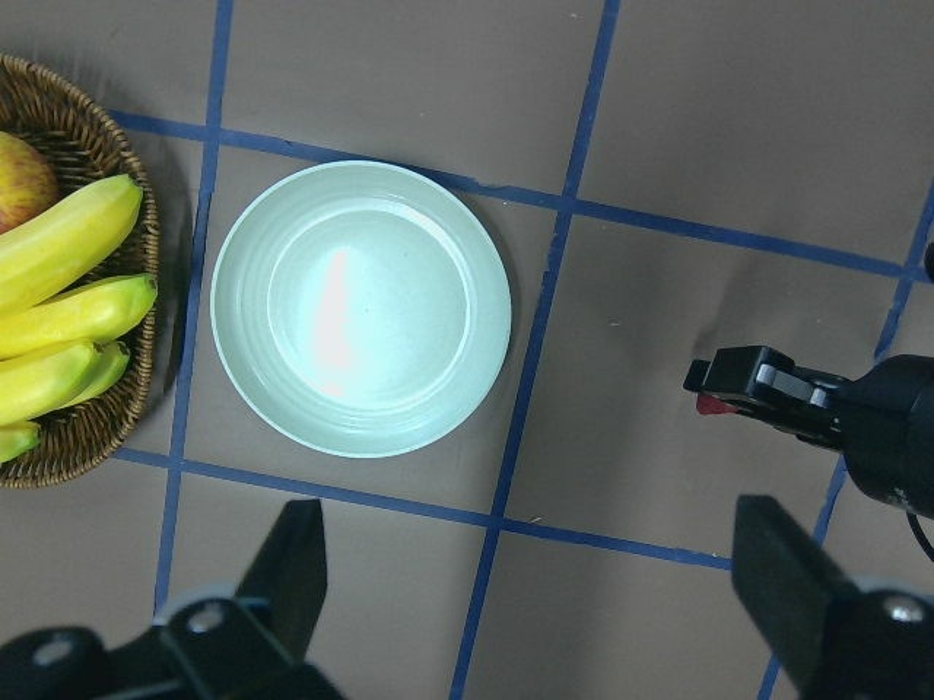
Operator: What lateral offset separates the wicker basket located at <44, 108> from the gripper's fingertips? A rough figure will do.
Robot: About 0.29 meters to the left.
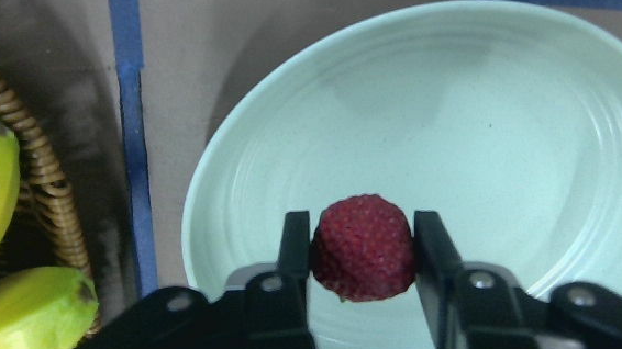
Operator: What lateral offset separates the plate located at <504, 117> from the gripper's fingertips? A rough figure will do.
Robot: About 0.06 meters to the right.
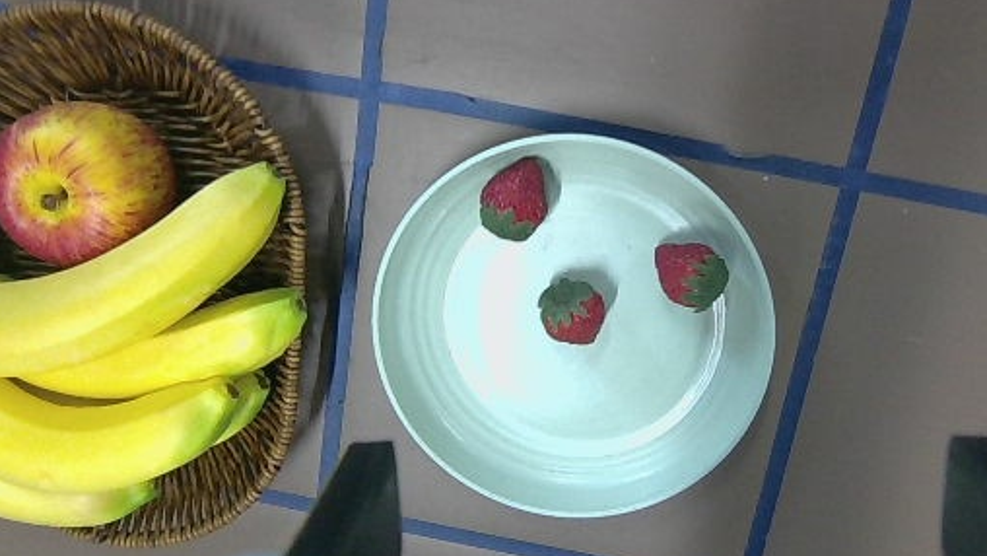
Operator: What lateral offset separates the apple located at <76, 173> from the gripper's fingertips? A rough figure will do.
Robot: About 0.24 meters to the left.
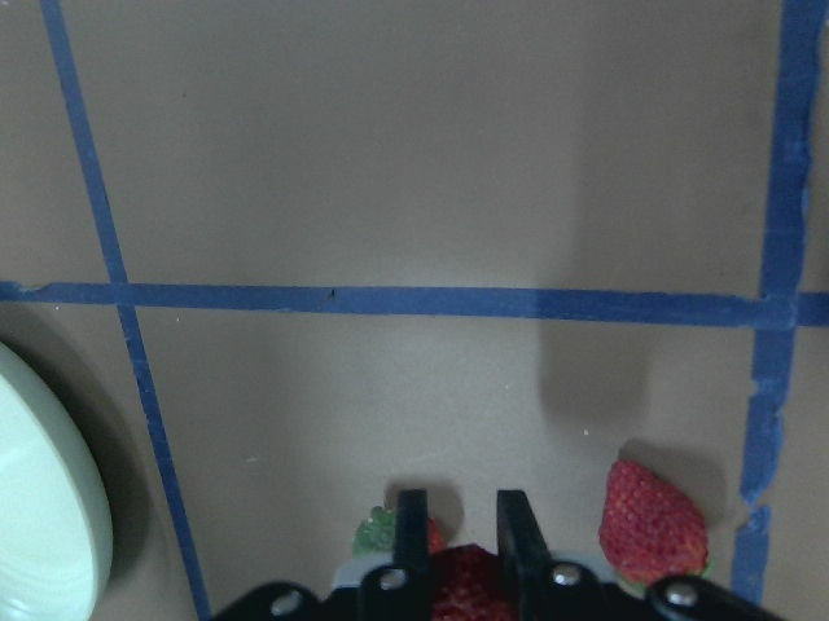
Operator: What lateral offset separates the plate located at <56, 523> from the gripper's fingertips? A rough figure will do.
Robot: About 0.20 meters to the left.
